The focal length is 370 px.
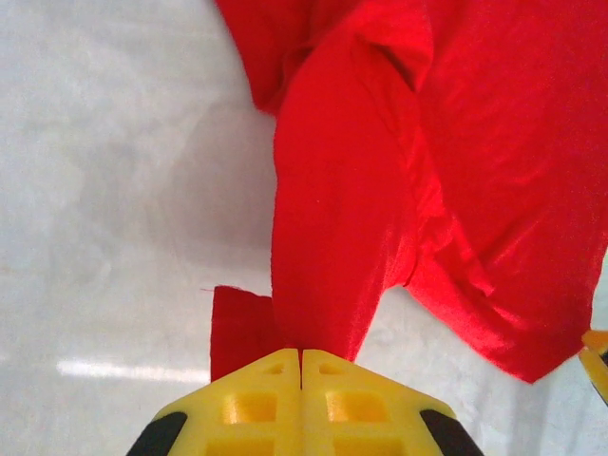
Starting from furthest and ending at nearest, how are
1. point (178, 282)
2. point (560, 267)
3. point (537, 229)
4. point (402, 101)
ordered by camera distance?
point (560, 267), point (537, 229), point (402, 101), point (178, 282)

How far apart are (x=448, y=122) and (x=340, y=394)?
1.043 feet

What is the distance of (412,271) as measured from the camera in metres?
0.327

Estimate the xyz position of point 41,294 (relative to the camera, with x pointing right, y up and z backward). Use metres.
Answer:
(-0.150, -0.038, -0.215)

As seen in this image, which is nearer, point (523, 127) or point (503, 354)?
point (523, 127)

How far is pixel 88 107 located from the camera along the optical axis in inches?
8.31

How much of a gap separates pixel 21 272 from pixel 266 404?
0.204m

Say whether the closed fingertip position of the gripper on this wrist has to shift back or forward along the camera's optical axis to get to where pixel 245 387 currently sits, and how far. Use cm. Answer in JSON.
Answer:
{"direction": "back", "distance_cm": 2.1}

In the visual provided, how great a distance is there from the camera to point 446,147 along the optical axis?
33.5cm

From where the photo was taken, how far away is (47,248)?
212 mm

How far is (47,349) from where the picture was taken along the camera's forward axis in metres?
0.220

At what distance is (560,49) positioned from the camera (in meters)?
0.383

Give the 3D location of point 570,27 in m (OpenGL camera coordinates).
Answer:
(0.283, 0.210, -0.385)

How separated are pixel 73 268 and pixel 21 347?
0.053 metres

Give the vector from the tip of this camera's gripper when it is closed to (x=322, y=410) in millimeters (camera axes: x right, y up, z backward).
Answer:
(3, 4, 29)

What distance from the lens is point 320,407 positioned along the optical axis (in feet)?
0.211

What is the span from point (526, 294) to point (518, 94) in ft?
0.707

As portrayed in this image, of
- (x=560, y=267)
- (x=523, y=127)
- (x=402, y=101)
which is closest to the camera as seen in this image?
(x=402, y=101)

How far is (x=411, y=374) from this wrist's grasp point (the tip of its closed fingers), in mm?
311

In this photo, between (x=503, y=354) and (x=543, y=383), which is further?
(x=543, y=383)

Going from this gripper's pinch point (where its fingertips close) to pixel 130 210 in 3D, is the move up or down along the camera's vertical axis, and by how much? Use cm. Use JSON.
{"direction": "up", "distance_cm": 4.7}

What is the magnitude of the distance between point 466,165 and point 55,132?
32.7 cm

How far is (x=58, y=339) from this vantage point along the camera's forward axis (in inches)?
8.74

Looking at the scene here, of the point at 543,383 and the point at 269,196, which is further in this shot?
the point at 543,383

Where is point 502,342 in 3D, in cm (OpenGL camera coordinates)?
(22.1, -12.3, -40.2)

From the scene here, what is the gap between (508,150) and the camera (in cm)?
37.1

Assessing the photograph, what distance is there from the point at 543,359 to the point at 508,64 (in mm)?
341
